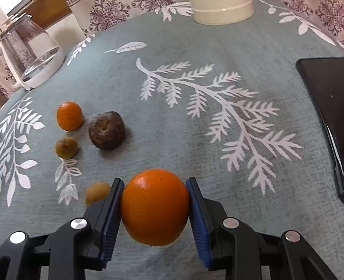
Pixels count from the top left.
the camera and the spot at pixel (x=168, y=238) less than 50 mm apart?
No.
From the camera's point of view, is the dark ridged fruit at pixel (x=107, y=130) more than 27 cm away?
No.
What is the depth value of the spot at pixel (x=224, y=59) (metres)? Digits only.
0.248
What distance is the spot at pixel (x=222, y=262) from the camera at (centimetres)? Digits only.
6.4
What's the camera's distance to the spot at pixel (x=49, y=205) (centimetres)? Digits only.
18.8
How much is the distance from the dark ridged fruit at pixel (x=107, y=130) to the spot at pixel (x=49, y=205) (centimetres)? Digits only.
10.5
